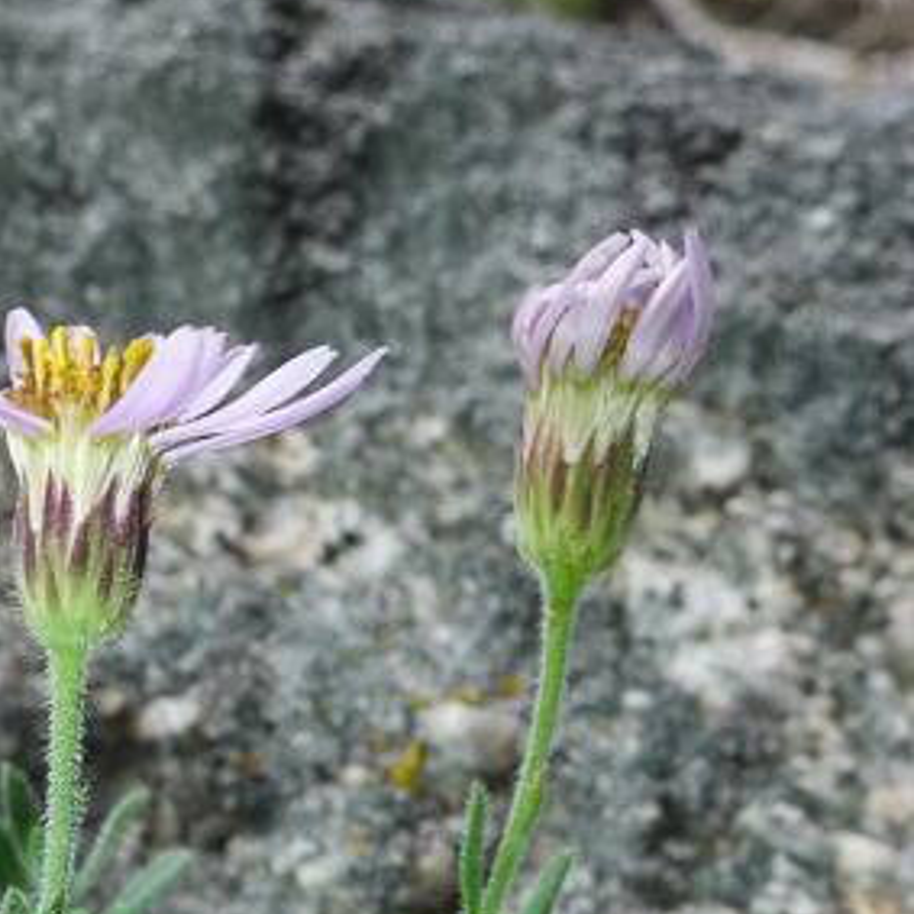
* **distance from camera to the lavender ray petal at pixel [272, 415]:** 0.120 m
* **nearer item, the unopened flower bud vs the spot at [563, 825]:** the unopened flower bud
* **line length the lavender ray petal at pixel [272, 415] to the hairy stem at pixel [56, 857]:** 0.020 m
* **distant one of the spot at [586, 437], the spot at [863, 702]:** the spot at [863, 702]
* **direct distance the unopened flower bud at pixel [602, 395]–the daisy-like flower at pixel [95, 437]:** 0.024 m
